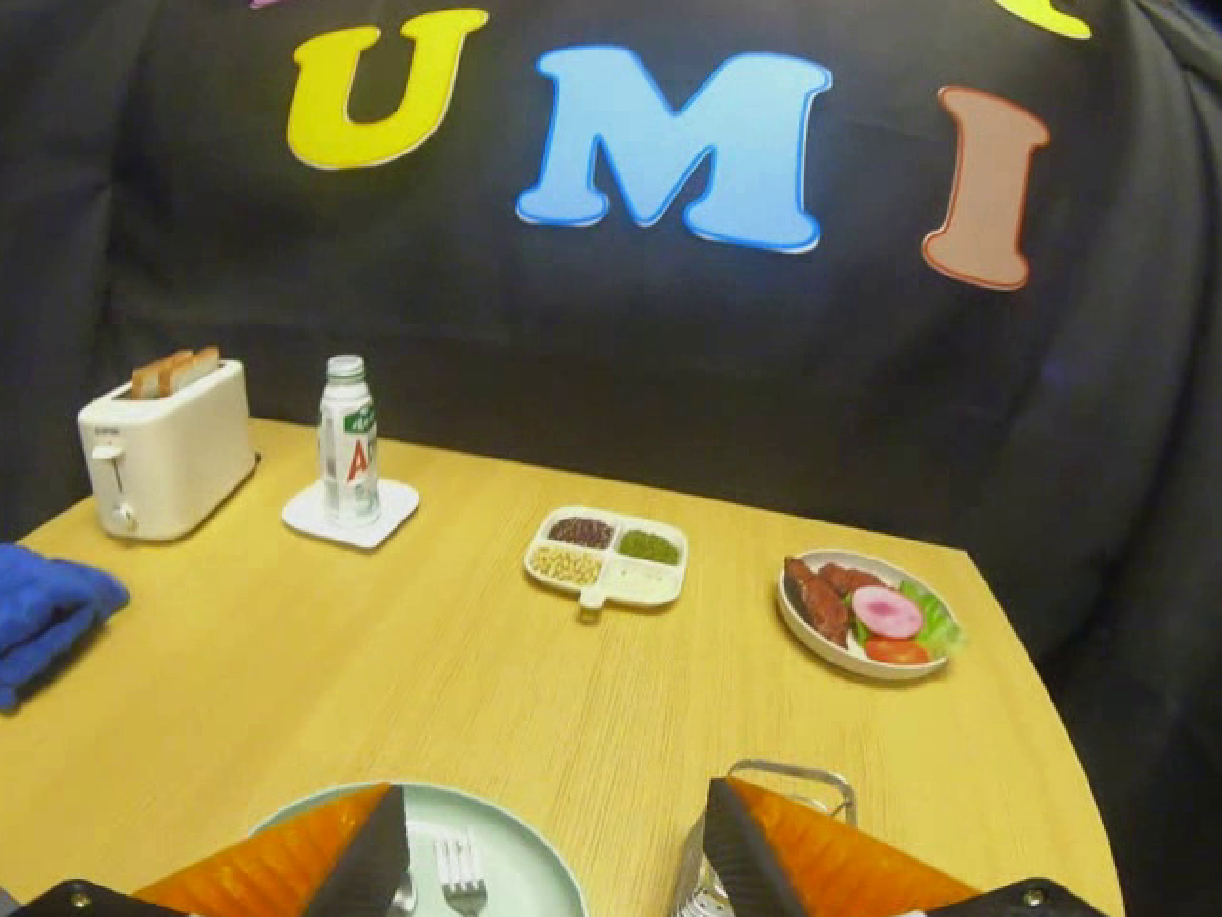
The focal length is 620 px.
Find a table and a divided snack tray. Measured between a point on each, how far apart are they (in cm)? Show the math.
Table: pixel (401, 694), depth ≈ 42.5 cm
Divided snack tray: pixel (609, 557), depth ≈ 58.9 cm
Offset across the image ≈ 19.3 cm
Depth offset = 58.9 - 42.5 = 16.4 cm
Straight-line distance = √(offset across the image² + depth offset²) = √(19.3² + 16.4²) = 25.3 cm
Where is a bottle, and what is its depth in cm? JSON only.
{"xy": [349, 441], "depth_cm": 55.9}
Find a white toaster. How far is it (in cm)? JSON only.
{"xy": [164, 447], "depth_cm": 51.2}
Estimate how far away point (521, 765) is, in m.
0.38
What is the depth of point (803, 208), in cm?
50.2
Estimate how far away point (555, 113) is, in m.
0.51
